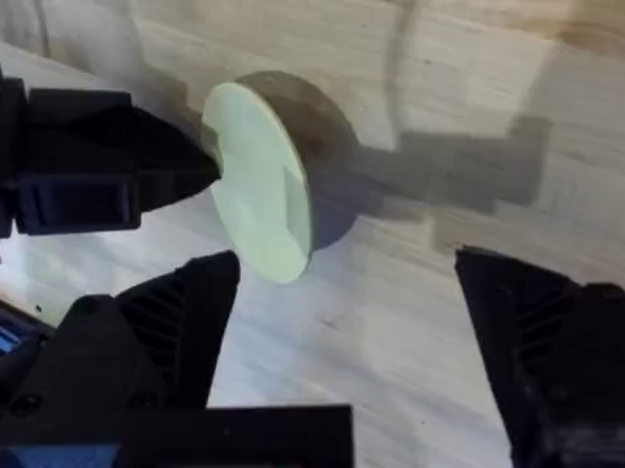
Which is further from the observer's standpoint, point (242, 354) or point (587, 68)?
point (242, 354)

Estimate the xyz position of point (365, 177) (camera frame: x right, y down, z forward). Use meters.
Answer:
(0.030, -0.032, 0.268)

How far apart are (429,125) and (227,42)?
0.396 ft

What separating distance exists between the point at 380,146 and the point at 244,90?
0.250ft

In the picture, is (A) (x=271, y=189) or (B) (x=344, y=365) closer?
(A) (x=271, y=189)

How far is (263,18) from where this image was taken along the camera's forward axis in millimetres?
249

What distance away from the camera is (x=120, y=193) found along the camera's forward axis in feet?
0.802

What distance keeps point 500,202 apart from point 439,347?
0.364ft

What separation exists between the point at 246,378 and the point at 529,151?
0.294m

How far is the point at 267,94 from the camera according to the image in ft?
0.883

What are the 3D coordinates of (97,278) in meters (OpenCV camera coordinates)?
(-0.189, 0.039, 0.433)

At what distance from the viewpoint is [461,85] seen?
0.724 feet

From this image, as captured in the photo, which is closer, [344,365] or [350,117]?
[350,117]

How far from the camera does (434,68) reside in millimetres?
223

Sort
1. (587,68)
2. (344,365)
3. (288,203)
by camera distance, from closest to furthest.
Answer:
(587,68)
(288,203)
(344,365)

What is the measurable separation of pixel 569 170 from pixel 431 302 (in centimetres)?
11.2

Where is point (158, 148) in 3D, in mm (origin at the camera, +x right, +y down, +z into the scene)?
(-88, -49, 278)

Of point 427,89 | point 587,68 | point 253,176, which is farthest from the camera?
point 253,176

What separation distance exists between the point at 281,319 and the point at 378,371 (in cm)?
7.9

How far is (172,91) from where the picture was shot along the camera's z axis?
29.7cm

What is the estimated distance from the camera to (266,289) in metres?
0.346

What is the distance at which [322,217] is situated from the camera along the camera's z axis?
29.4 centimetres

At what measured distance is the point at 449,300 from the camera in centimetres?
28.2
